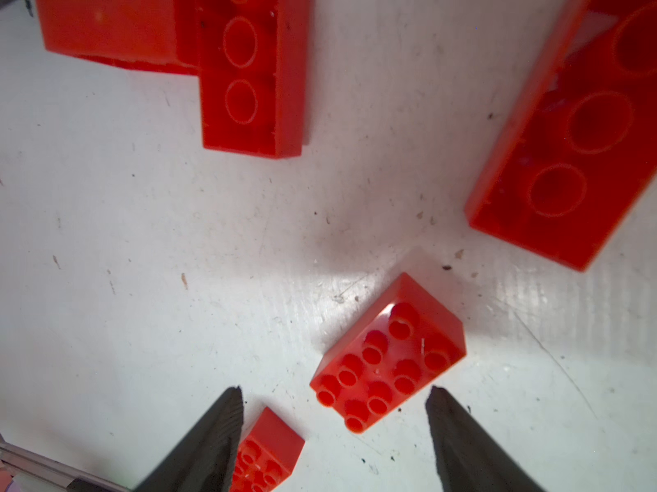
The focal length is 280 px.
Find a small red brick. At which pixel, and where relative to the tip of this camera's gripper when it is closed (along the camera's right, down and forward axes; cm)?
(269,448), offset (-3.7, 5.7, 6.4)

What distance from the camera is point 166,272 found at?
17.2cm

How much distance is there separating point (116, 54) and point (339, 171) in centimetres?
9.0

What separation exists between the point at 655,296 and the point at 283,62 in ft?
0.47

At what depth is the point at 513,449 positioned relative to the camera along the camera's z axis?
0.12 meters

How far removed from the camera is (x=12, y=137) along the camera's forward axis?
186 millimetres

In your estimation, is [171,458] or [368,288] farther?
[368,288]

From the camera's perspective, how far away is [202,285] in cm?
16.4

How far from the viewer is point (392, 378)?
4.36 inches

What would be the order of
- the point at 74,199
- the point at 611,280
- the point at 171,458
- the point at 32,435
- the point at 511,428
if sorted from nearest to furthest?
the point at 171,458 < the point at 611,280 < the point at 511,428 < the point at 74,199 < the point at 32,435

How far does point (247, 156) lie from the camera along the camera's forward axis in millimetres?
129

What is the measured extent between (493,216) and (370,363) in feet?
0.22

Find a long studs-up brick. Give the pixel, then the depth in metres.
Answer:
[389,363], 0.111 metres

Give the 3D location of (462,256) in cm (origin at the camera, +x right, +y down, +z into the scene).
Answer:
(5.3, 0.4, 10.8)

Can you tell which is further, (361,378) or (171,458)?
(361,378)

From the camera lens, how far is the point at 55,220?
197mm

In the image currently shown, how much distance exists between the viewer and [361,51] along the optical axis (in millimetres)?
100

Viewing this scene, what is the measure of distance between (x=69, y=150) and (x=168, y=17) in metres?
0.13

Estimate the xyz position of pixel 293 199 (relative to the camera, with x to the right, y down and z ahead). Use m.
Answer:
(-0.016, -0.020, 0.127)
